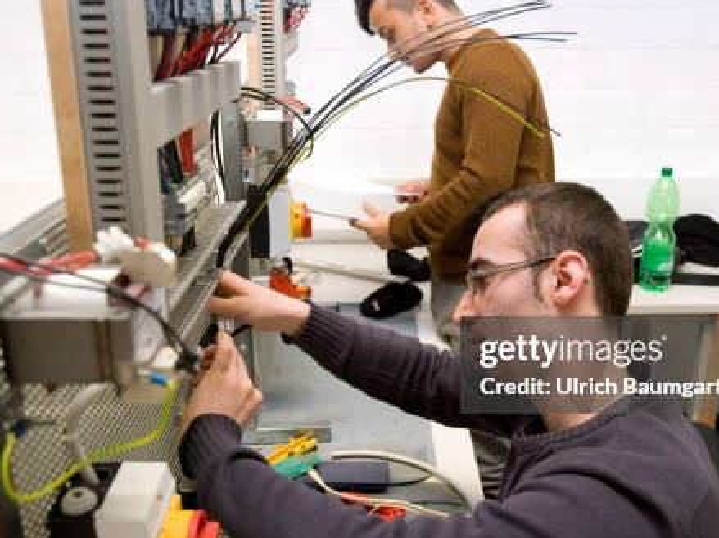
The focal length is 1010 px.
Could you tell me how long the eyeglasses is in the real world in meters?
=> 0.13 m
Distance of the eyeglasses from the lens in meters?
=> 1.43 m
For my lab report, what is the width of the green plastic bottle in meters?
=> 0.08 m
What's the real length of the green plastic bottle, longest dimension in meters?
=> 0.33 m
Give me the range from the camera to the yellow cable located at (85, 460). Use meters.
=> 1.10 m
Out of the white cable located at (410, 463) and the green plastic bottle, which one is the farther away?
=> The green plastic bottle
